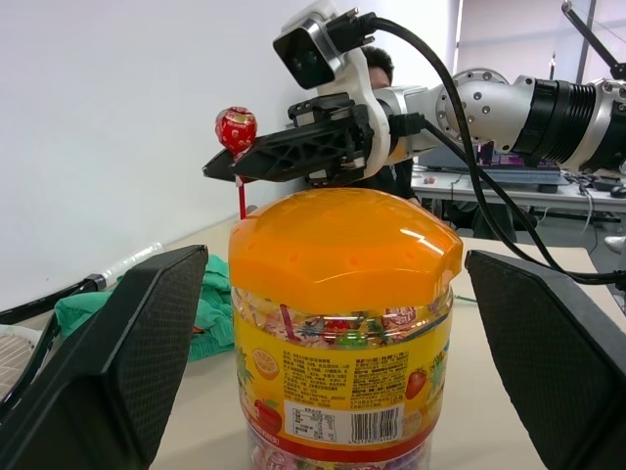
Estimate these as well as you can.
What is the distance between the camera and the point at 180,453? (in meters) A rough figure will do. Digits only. 0.29
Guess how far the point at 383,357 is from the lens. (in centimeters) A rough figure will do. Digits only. 18
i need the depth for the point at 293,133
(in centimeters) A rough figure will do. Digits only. 23
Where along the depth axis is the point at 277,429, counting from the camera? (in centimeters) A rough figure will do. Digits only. 21
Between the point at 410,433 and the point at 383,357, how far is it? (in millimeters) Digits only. 51
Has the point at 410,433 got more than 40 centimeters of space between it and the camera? no
